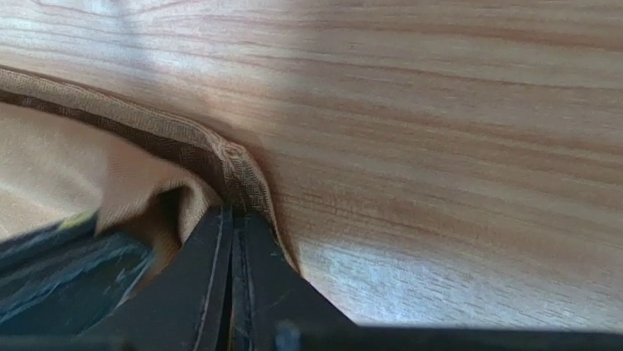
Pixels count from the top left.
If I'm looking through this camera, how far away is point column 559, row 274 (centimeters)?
about 10cm
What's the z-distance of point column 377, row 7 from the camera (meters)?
about 0.10m
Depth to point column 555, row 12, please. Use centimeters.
about 8cm
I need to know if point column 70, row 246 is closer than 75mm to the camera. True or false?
false
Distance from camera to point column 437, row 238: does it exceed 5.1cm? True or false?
true
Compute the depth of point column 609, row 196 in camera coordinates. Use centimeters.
about 9cm
